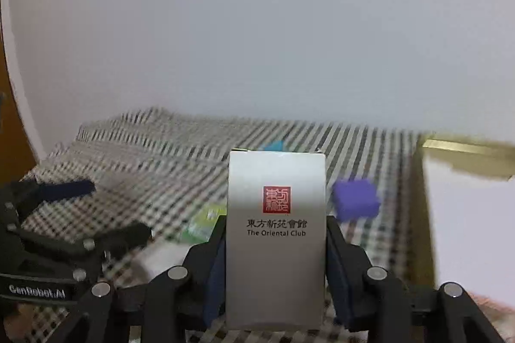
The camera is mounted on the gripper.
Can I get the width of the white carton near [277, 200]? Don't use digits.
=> four centimetres
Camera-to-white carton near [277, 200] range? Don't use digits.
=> eleven centimetres
